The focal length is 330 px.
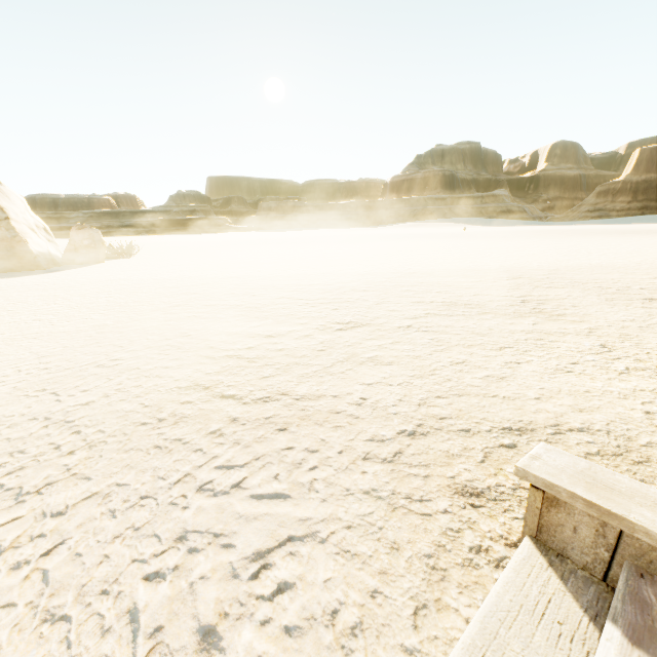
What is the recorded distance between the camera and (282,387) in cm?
282

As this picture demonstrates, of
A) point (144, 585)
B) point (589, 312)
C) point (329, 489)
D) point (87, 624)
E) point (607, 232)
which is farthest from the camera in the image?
point (607, 232)

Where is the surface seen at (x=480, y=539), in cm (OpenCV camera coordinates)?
(66, 91, 142)

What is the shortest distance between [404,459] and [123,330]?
4.38 meters

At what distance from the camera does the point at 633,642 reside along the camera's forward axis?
0.83 metres

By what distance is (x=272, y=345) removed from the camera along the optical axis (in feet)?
12.6

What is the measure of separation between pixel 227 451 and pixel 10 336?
457cm

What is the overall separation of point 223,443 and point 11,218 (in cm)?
1687

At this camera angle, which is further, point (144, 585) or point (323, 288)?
point (323, 288)

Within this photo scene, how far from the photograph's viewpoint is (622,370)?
2.93 metres

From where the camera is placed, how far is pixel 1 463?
200 cm

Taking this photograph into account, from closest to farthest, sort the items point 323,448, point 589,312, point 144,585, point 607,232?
point 144,585 → point 323,448 → point 589,312 → point 607,232

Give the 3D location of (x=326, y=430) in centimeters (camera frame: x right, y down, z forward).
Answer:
(-1, 69, 221)

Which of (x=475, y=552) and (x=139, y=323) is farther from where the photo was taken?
(x=139, y=323)

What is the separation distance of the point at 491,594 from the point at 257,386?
7.09 feet

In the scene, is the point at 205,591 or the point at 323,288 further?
the point at 323,288

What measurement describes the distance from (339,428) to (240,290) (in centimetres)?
576

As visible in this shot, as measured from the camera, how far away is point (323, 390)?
9.01ft

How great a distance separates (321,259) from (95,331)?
9.87 m

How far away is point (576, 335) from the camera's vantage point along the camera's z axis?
12.6ft

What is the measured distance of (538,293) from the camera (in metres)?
6.07

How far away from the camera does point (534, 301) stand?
18.0 ft

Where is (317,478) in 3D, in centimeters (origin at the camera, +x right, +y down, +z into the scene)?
(-6, 82, 179)
